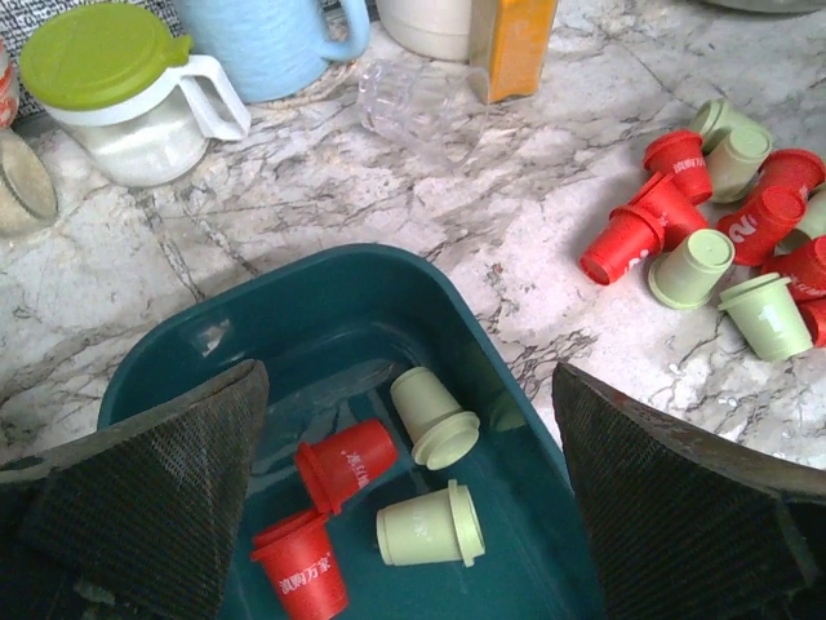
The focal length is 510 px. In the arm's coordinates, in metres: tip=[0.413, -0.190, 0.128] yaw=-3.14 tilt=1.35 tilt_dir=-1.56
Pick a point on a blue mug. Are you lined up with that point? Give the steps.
Blue mug: pixel (274, 48)
Where the gripper would land if lowered vertically: (402, 456)
Offset right in the image ~ -0.088 m
Offset up in the image ~ 0.256 m
Image right, in the arm's axes = (cos(yaw), sin(yaw)) = (cos(-3.14), sin(-3.14)) = (-1.000, -0.002)
Image up, in the arm's axes = (-sin(yaw), cos(yaw)) = (0.002, -1.000)
Move = offset right * image right + offset up * image up = -0.088 * (-1.000, -0.002) + 0.256 * (0.002, -1.000) = (0.089, -0.256) m
Target = tip + move = (0.413, -0.190) + (0.089, -0.256) = (0.502, -0.446) m
Distance to move = sqrt(0.089**2 + (-0.256)**2) = 0.271 m
Lined up (within 0.02 m)? 0.271 >= 0.02, so no
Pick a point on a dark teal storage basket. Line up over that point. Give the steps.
Dark teal storage basket: pixel (351, 315)
Where the gripper would land if lowered vertically: (402, 456)
Offset right in the image ~ -0.029 m
Offset up in the image ~ 0.073 m
Image right, in the arm's axes = (cos(yaw), sin(yaw)) = (cos(-3.14), sin(-3.14)) = (-1.000, -0.002)
Image up, in the arm's axes = (-sin(yaw), cos(yaw)) = (0.002, -1.000)
Move = offset right * image right + offset up * image up = -0.029 * (-1.000, -0.002) + 0.073 * (0.002, -1.000) = (0.029, -0.073) m
Target = tip + move = (0.413, -0.190) + (0.029, -0.073) = (0.442, -0.263) m
Distance to move = sqrt(0.029**2 + (-0.073)**2) = 0.079 m
Lined up before the move (within 0.02 m)? 0.079 >= 0.02, so no
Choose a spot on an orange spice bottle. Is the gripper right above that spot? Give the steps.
Orange spice bottle: pixel (509, 29)
Where the gripper would land if lowered vertically: (402, 456)
Offset right in the image ~ 0.065 m
Offset up in the image ~ 0.252 m
Image right, in the arm's axes = (cos(yaw), sin(yaw)) = (cos(-3.14), sin(-3.14)) = (-1.000, -0.002)
Image up, in the arm's axes = (-sin(yaw), cos(yaw)) = (0.002, -1.000)
Move = offset right * image right + offset up * image up = 0.065 * (-1.000, -0.002) + 0.252 * (0.002, -1.000) = (-0.064, -0.252) m
Target = tip + move = (0.413, -0.190) + (-0.064, -0.252) = (0.349, -0.442) m
Distance to move = sqrt((-0.064)**2 + (-0.252)**2) = 0.260 m
Lined up (within 0.02 m)? 0.260 >= 0.02, so no
